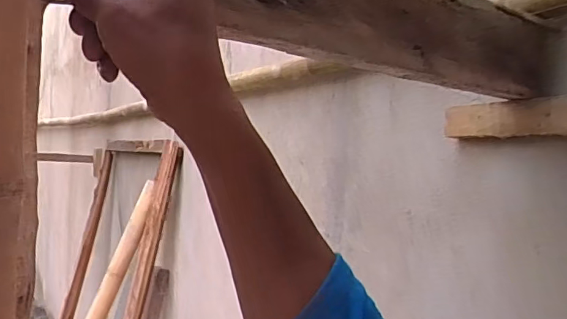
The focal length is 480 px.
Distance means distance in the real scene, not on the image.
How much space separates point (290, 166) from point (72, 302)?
1638mm

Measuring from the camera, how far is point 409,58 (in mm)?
568

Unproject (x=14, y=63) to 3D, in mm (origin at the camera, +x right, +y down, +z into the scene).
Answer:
(-161, -58, 276)

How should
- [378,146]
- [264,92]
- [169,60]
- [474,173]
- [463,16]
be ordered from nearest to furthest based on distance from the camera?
[169,60], [463,16], [474,173], [378,146], [264,92]

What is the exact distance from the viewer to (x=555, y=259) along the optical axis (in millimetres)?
710

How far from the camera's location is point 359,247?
3.344 ft

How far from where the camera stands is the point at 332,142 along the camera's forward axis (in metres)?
1.104

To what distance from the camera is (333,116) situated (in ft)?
3.646

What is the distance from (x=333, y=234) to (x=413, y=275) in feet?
0.746

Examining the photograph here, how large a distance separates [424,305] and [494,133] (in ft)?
1.123

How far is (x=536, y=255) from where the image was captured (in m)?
0.735

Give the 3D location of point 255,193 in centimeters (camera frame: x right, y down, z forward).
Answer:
(-1.8, 2.1, 29.7)

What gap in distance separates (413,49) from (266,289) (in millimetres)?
372

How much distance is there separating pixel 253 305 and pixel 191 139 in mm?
118

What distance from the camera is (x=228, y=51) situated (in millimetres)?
1491

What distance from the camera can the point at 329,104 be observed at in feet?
3.685

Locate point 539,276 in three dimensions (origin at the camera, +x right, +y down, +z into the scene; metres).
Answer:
(0.370, 0.171, 0.734)

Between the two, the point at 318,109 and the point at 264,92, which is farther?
the point at 264,92

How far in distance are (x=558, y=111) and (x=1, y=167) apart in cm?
69.5

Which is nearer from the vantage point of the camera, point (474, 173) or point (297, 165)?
point (474, 173)

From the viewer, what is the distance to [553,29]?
728mm

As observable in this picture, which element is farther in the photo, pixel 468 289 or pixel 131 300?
pixel 131 300

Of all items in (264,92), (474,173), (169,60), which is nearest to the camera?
(169,60)
